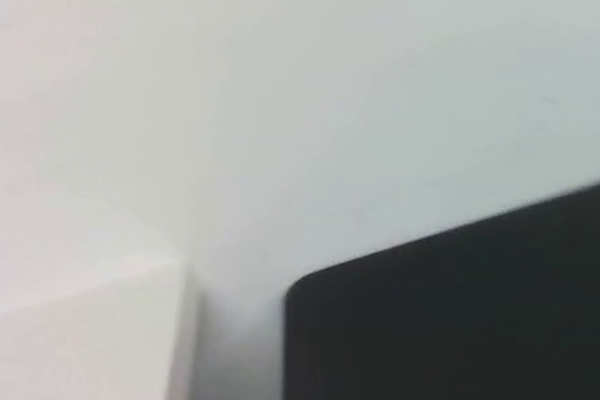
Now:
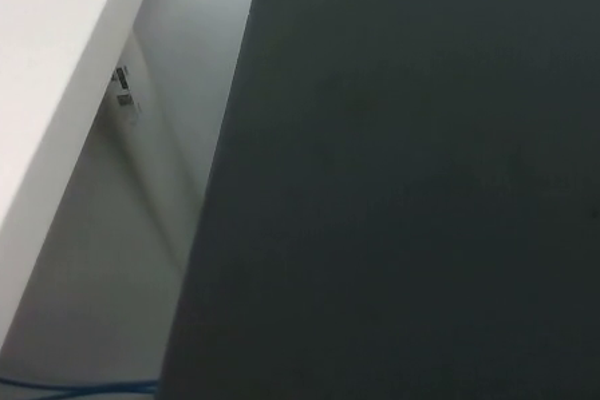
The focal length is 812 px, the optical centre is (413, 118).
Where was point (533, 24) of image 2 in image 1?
[536, 336]
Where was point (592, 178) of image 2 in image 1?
out of view
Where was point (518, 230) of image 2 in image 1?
out of view
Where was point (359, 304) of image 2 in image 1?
out of view
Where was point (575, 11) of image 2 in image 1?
[568, 314]
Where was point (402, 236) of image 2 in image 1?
out of view
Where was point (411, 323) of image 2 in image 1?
out of view
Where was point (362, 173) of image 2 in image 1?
out of view
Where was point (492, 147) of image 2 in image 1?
out of view
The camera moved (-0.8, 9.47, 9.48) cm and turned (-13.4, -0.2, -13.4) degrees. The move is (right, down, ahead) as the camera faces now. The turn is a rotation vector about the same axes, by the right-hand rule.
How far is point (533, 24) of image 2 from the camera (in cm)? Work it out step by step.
In image 1: (536, 336)
Lens distortion: small
Without the rotation = (536, 336) rotated by (13.4, 0.2, 13.4) degrees = (504, 165)
Shift in y = 165 - 24 = 141 px
Pixels from centre = 165 - 118 = 47 px
Depth = (focal length · move down - pixels from centre · move ahead) / shift = (812 · 9.47 - 47 · 9.48) / 141 = (7689.64 - 445.56) / 141 = 7244.08 / 141 = 51.4 cm
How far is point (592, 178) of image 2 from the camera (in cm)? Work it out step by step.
In image 1: out of view, so can't triangulate
Depth ≈ 41.1 cm
